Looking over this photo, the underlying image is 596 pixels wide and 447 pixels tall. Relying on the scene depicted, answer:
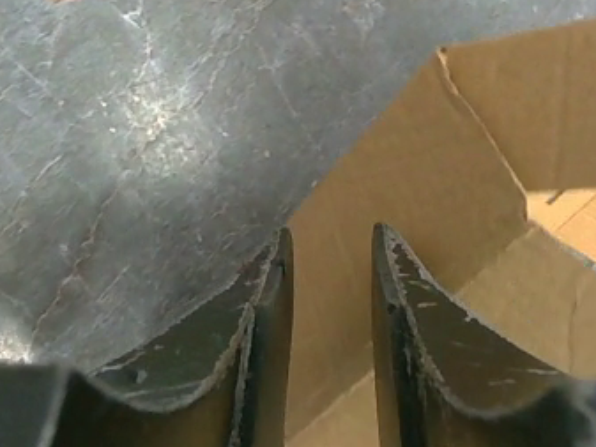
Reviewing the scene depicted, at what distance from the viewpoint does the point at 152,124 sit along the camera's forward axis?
0.226 meters

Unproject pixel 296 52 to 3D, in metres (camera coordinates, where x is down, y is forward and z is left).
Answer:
(-0.069, 0.275, 0.001)

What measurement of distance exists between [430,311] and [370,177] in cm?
7.6

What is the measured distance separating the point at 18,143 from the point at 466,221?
12.4 centimetres

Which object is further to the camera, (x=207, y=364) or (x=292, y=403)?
(x=292, y=403)

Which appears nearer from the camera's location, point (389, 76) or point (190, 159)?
point (190, 159)

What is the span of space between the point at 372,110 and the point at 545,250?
0.161m

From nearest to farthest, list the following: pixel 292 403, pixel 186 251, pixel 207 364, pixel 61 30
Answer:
pixel 207 364 → pixel 292 403 → pixel 61 30 → pixel 186 251

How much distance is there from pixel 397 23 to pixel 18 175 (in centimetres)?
19.9

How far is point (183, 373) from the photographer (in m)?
0.077

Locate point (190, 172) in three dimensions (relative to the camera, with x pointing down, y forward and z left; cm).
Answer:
(-1.7, 23.4, 3.6)

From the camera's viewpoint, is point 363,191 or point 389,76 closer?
point 363,191

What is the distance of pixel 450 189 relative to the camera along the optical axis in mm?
157

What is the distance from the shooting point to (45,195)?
0.199m

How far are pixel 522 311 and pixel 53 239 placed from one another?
0.127 metres

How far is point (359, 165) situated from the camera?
17.3 centimetres

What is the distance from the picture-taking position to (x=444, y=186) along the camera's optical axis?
0.157 m

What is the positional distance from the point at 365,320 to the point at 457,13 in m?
0.258

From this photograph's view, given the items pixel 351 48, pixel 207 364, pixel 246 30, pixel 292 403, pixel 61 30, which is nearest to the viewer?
pixel 207 364

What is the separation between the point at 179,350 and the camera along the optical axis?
8.6 cm

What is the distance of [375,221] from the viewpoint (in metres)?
0.166

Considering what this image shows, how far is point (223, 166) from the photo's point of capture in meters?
0.244

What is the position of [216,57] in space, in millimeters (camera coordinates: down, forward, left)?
(-60, 246, 29)
